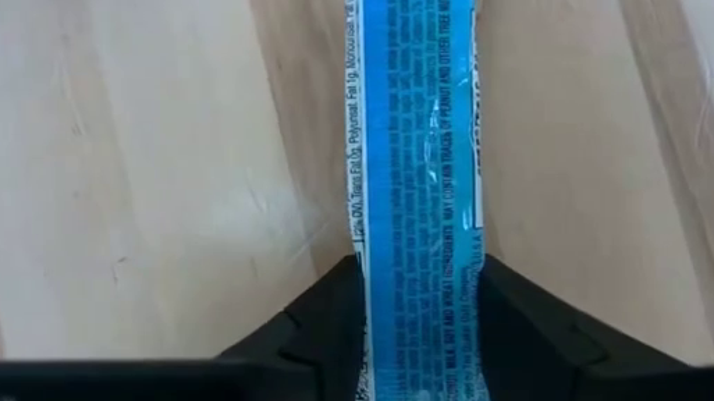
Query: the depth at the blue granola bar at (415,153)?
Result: Roughly 95 mm.
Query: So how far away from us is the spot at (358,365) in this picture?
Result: I'd estimate 86 mm.
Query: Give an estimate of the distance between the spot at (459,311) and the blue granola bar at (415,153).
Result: 35 mm
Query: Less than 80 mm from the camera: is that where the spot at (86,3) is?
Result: No
